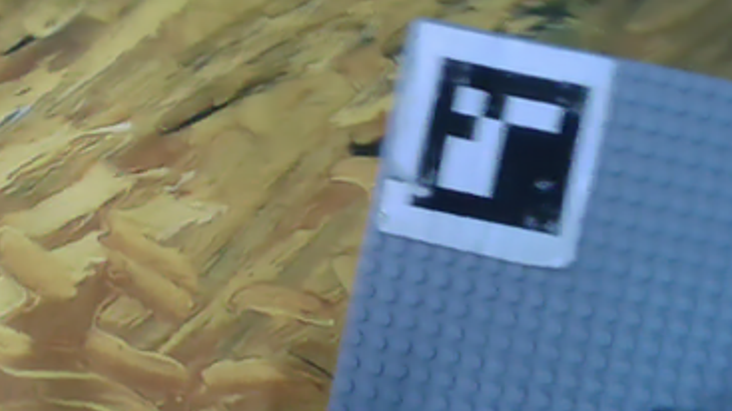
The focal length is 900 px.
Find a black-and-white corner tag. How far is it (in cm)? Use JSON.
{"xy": [495, 138], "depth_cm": 29.4}
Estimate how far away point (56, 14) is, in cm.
29.3
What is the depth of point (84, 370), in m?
0.291
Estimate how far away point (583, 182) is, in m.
0.294
